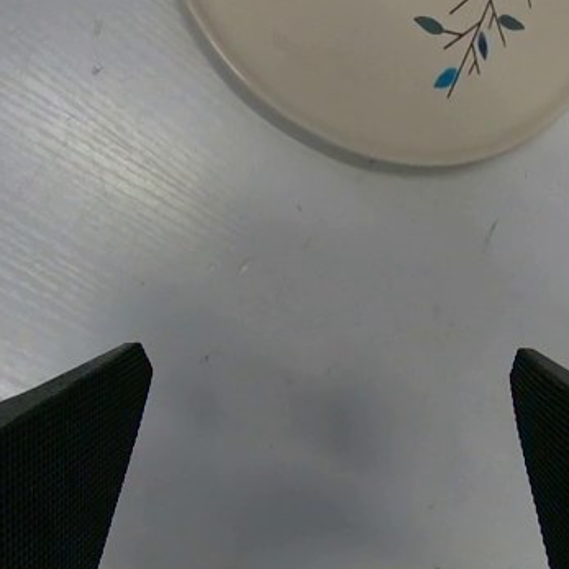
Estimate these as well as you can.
> Is the arm lined up on the plate at pixel (417,23), give or take 20 mm?
No.
> Ignoring left-right and up-down, how far ahead of the fingers along the tool axis is the plate at pixel (417,23), in mm?
Approx. 169 mm.
